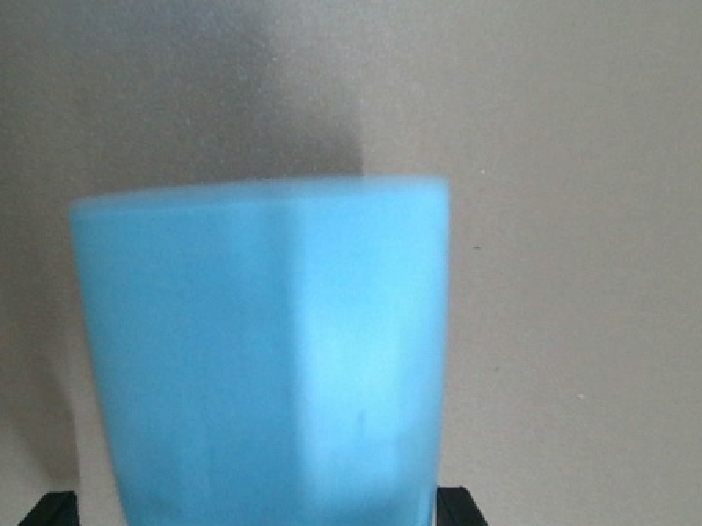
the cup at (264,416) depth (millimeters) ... 112
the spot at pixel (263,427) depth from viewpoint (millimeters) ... 112
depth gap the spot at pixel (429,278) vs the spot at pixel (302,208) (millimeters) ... 38
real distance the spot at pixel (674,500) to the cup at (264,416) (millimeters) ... 151
